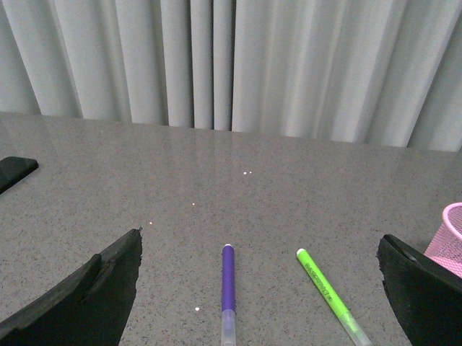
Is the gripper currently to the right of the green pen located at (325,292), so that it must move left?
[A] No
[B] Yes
A
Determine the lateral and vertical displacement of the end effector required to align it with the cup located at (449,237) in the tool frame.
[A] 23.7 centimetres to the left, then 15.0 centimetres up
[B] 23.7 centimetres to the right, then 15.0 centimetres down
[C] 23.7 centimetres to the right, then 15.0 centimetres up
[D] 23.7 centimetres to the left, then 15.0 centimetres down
B
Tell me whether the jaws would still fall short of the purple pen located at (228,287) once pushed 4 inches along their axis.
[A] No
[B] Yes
B
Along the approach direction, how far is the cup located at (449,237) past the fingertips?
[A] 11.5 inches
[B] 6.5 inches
B
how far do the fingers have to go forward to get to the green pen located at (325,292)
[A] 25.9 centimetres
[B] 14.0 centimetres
B
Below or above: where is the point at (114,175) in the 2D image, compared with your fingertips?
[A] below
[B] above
B
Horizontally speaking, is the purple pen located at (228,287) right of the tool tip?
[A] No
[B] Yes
A
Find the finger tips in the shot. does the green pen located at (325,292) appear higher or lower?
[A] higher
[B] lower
B
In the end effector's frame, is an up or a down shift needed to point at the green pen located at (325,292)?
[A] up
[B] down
B
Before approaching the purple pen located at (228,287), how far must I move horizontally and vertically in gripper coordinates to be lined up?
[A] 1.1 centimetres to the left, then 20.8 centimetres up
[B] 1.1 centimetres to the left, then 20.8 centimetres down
B
